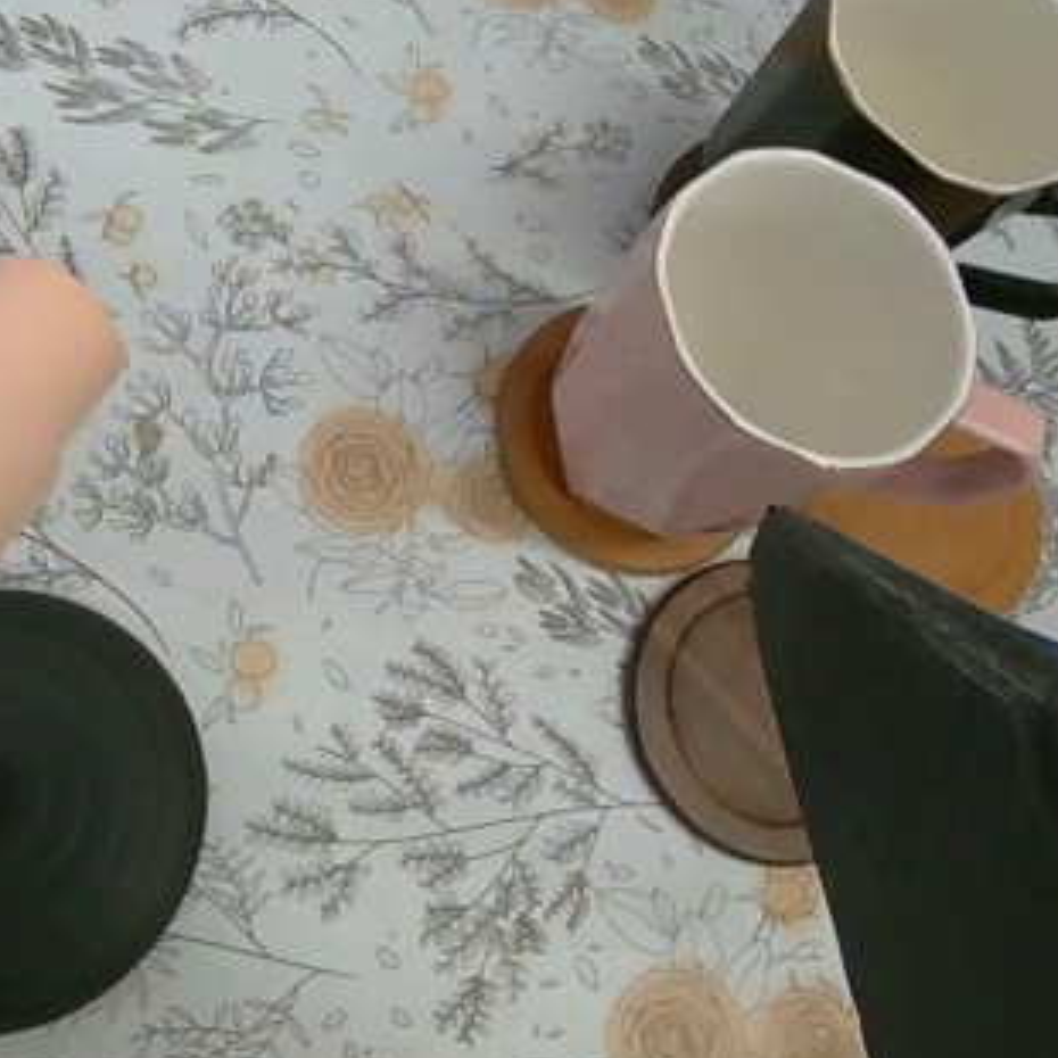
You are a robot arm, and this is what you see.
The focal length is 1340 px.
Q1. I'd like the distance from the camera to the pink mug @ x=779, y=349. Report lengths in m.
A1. Roughly 0.356 meters

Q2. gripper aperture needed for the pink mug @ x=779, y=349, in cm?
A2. Roughly 10.1 centimeters

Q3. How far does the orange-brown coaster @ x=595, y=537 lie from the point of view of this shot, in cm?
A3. Roughly 40.7 centimeters

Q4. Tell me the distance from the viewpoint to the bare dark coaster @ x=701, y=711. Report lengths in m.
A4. Roughly 0.395 meters

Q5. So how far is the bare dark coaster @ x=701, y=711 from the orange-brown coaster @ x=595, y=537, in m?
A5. Roughly 0.059 meters

